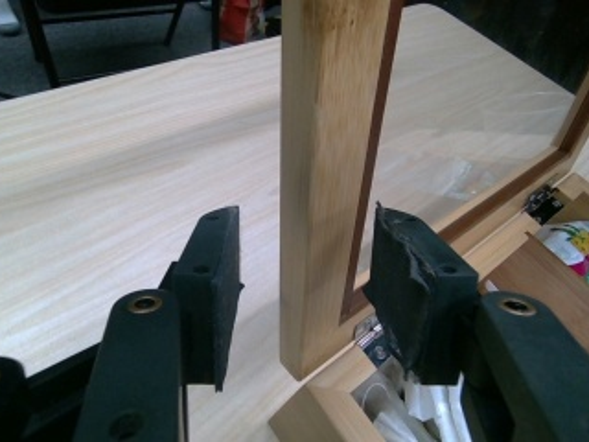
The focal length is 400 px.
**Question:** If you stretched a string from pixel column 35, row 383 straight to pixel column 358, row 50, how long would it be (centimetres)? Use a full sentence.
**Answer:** A string stretched from pixel column 35, row 383 to pixel column 358, row 50 would measure 8 cm.

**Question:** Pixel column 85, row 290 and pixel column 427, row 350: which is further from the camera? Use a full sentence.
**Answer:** Ranking pixel column 85, row 290 and pixel column 427, row 350 by depth, the farther comes out as pixel column 85, row 290.

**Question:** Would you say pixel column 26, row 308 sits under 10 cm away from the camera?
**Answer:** no

